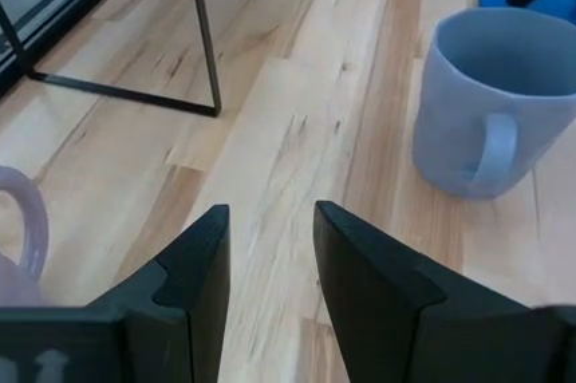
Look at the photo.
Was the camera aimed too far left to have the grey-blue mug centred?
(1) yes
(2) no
1
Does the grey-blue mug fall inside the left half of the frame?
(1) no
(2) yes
1
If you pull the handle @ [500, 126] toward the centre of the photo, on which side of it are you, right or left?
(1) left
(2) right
1
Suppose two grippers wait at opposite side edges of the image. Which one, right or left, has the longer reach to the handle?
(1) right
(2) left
2
